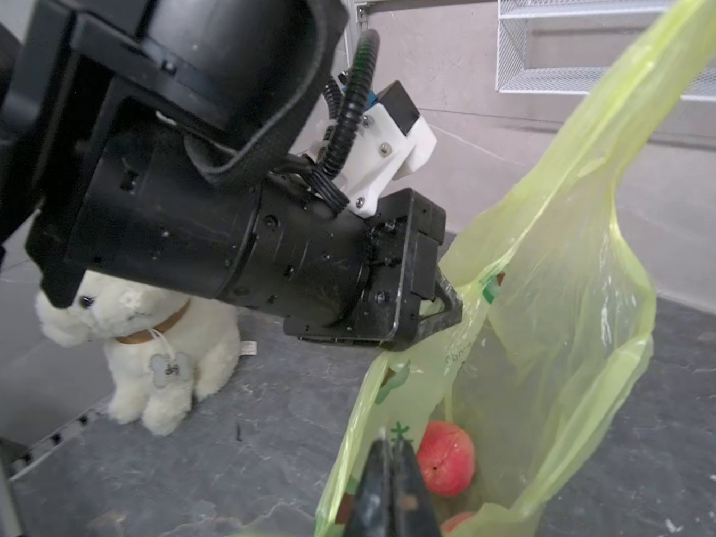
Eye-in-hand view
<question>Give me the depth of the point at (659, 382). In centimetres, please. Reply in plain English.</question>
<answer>The point at (659, 382) sits 41.1 cm from the camera.</answer>
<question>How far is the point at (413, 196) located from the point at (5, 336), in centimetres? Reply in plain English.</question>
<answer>The distance separating the point at (413, 196) and the point at (5, 336) is roughly 57.0 cm.</answer>
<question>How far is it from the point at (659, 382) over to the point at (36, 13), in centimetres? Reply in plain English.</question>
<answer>The distance from the point at (659, 382) to the point at (36, 13) is 58.5 cm.</answer>
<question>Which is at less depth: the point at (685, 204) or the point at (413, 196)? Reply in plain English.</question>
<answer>Between the point at (685, 204) and the point at (413, 196), the one closer to the camera is the point at (413, 196).</answer>
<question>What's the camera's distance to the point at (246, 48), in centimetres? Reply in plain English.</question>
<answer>From the viewpoint of this photo, the point at (246, 48) is 9.8 cm away.</answer>
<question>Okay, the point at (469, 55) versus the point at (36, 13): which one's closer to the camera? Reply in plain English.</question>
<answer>Of the two, the point at (469, 55) and the point at (36, 13), the one nearest the camera is the point at (36, 13).</answer>
